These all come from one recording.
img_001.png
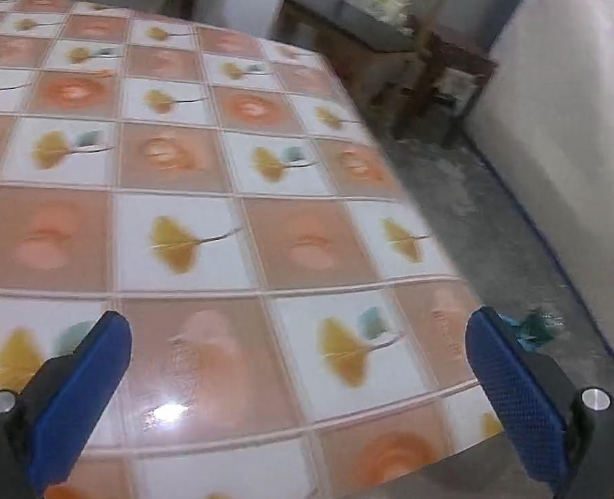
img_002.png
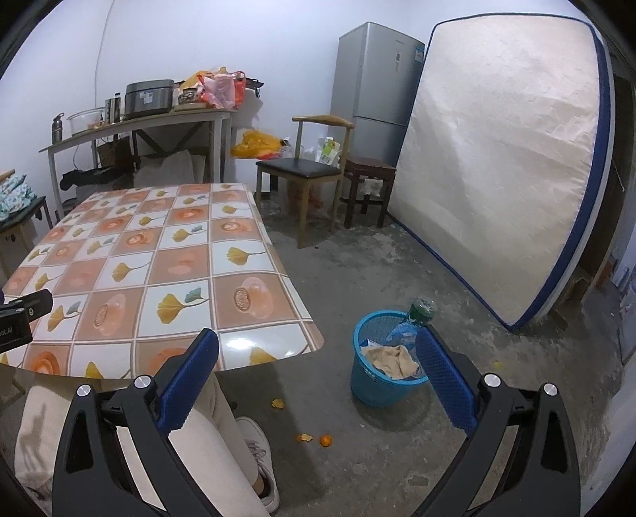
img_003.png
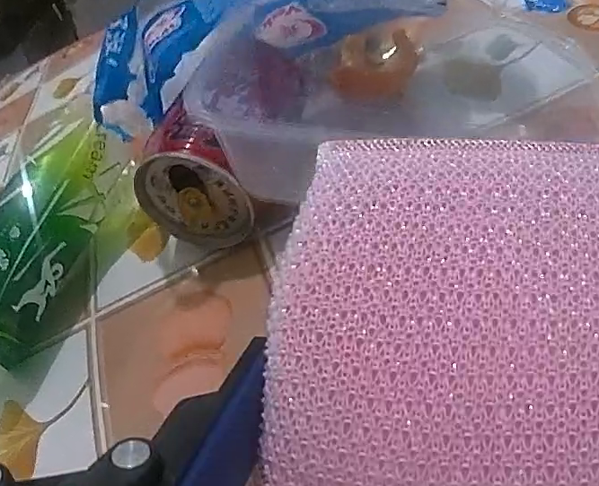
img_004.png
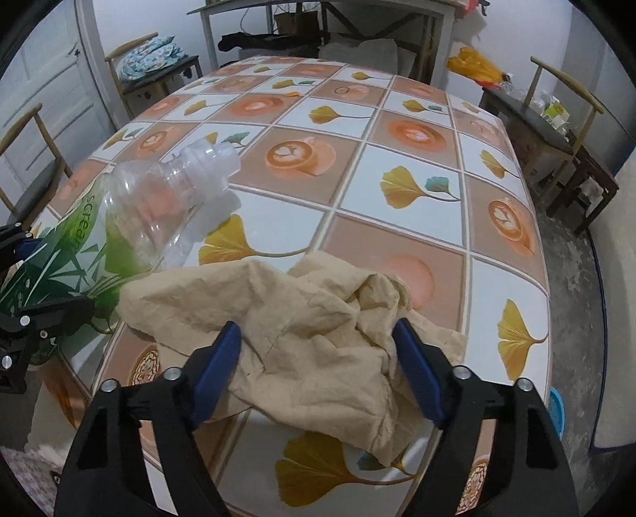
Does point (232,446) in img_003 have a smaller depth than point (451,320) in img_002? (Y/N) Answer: Y.
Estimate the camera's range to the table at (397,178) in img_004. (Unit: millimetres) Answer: 181
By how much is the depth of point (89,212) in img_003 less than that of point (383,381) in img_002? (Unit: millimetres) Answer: 217
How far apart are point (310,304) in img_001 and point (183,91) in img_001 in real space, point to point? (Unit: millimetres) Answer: 279
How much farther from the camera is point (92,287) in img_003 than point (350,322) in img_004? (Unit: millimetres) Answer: 181
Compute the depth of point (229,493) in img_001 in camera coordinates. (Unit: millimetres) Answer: 187
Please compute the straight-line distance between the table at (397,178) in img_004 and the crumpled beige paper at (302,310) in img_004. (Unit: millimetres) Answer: 138
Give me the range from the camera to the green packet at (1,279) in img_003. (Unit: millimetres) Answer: 242
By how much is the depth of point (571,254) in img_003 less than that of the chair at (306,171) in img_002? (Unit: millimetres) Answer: 1094
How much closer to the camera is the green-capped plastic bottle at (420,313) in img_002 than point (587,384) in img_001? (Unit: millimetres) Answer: 429
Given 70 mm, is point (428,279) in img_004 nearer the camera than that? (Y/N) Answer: N.
